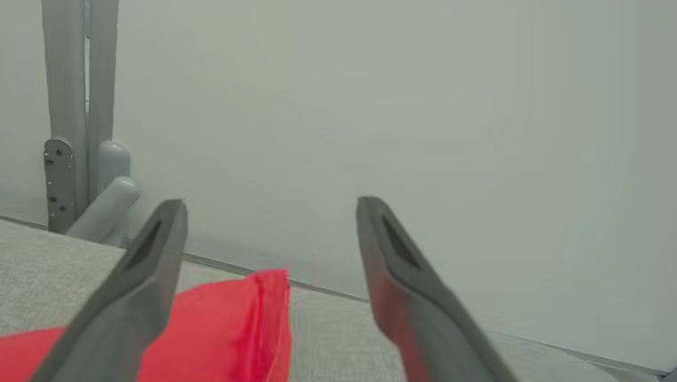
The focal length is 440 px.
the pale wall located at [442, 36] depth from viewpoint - 41.4 cm.
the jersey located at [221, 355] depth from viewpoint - 19.6 cm.
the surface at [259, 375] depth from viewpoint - 19.6 cm.
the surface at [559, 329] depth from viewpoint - 67.4 cm.
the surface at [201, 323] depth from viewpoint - 20.7 cm.
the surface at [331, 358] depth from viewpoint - 22.5 cm.
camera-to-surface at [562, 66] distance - 43.6 cm.
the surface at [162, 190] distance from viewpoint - 50.3 cm.
